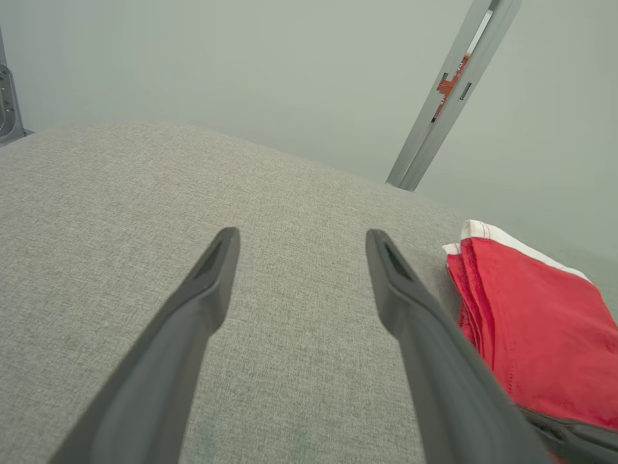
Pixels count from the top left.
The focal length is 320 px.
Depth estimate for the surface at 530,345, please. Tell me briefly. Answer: Depth: 21.5 cm.
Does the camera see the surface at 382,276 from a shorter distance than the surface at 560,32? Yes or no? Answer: Yes.
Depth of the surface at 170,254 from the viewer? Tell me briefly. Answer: Roughly 22.8 cm from the viewpoint.
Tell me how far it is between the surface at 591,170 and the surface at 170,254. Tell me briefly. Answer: Looks like 87.0 cm.
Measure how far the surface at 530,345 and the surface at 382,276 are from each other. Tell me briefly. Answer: Approximately 19.2 cm.
